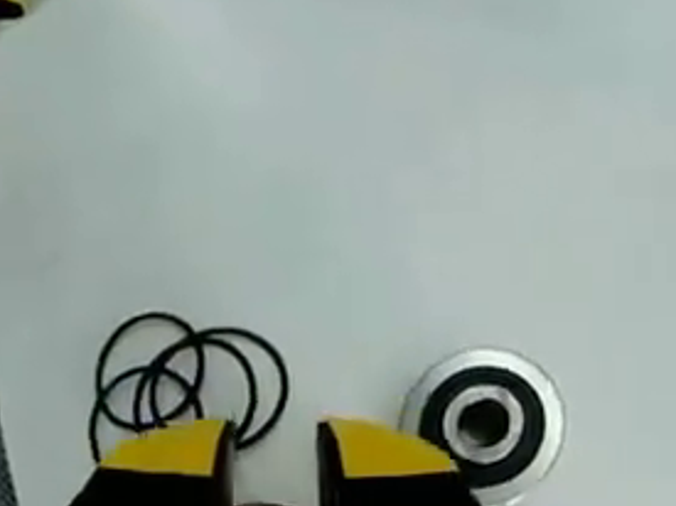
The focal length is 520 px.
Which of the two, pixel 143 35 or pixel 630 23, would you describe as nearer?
pixel 630 23

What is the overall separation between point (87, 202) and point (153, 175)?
0.117ft

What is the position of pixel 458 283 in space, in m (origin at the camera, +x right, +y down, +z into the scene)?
(0.038, 0.011, 0.164)

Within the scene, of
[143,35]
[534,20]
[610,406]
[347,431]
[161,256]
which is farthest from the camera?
[143,35]

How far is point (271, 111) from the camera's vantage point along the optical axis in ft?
0.747

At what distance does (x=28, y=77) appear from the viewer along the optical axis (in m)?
0.314

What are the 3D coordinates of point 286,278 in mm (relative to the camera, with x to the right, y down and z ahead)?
(-18, 9, 178)

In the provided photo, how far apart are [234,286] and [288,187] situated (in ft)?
0.150

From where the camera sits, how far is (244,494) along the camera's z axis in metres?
0.139

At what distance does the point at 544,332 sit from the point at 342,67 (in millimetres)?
155

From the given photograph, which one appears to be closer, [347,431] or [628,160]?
[347,431]

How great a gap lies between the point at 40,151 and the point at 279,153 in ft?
0.491

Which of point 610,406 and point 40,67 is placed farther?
point 40,67

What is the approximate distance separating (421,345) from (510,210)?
2.26 inches

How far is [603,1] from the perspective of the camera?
8.90 inches

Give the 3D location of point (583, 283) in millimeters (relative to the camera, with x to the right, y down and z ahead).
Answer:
(78, 12, 153)

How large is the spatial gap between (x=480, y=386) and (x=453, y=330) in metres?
0.032

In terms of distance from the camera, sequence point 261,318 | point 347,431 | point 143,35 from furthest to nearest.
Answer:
point 143,35
point 261,318
point 347,431

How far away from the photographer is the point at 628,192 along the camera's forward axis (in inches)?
6.53

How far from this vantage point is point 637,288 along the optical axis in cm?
14.7

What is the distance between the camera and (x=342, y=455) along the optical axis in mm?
99

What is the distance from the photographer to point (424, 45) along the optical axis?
0.764ft

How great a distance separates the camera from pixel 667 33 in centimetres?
20.4
